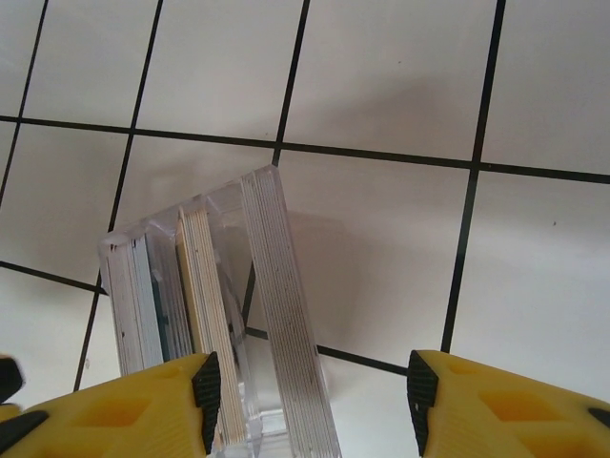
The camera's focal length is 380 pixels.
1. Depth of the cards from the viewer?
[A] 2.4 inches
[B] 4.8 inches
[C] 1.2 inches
B
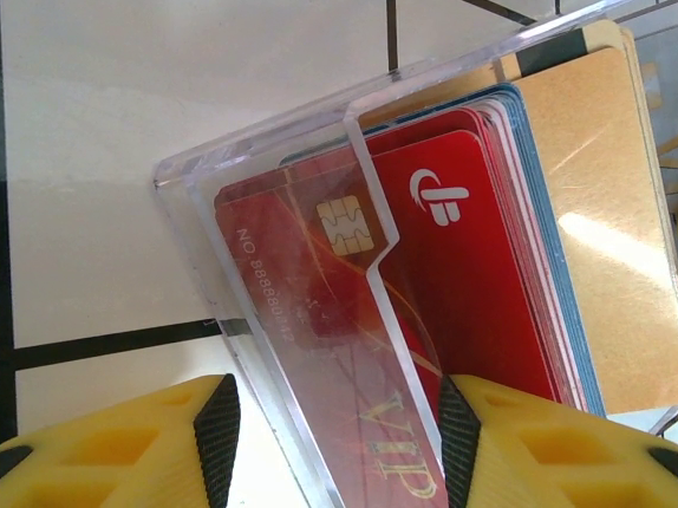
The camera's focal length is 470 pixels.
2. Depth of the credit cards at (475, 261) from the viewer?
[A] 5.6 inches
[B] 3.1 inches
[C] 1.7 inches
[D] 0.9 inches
B
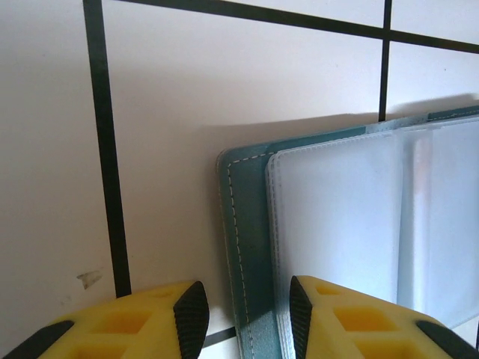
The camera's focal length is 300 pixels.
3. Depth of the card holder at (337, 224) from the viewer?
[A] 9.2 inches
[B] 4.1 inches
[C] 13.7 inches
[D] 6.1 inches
B
